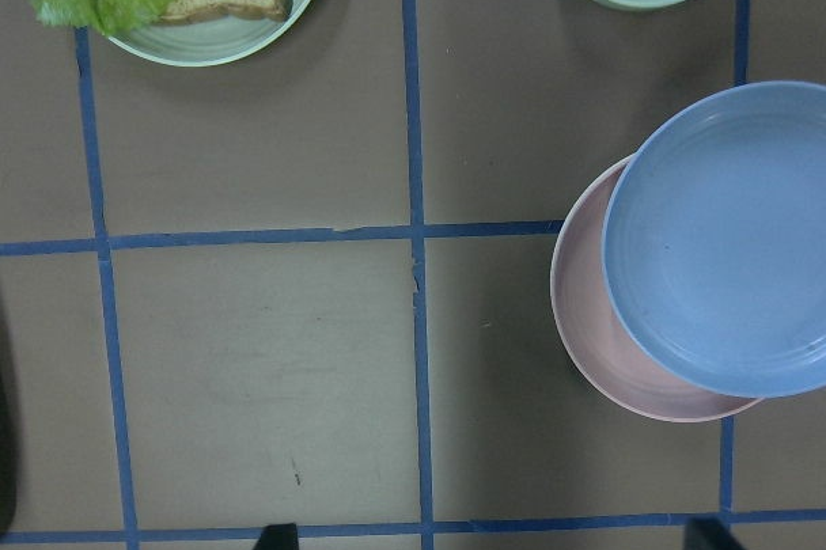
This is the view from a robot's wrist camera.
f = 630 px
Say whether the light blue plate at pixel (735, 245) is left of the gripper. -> Nope.
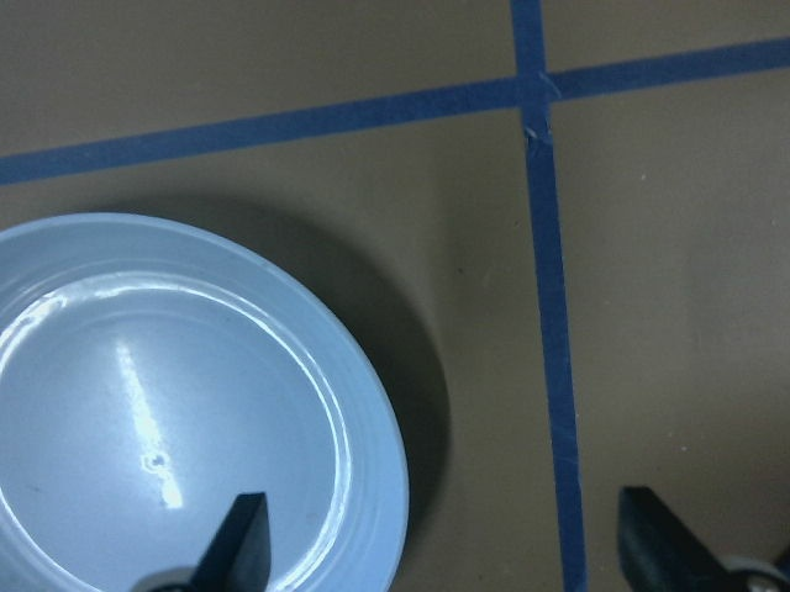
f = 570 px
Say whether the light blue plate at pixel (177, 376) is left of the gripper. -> Yep.
